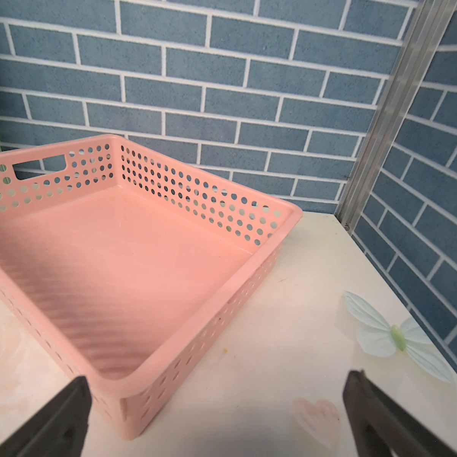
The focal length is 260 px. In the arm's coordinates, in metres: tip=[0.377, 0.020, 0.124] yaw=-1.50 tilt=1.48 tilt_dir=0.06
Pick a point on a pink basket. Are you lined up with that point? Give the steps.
Pink basket: pixel (127, 250)
Spot straight below the gripper: below the picture
Offset right in the picture ≈ -0.099 m
Offset up in the picture ≈ 0.216 m
Picture right, in the arm's axes = (cos(yaw), sin(yaw)) = (cos(-1.50), sin(-1.50)) = (0.071, -0.997)
Picture up, in the arm's axes = (-sin(yaw), cos(yaw)) = (0.997, 0.071)
Move = offset right × picture right + offset up × picture up = -0.099 × (0.071, -0.997) + 0.216 × (0.997, 0.071) = (0.208, 0.114) m
Goal = tip + move = (0.377, 0.020) + (0.208, 0.114) = (0.585, 0.134) m
Length of the move = √(0.208² + 0.114²) = 0.237 m
Lined up (within 0.02 m)? 0.237 ≥ 0.02, so no
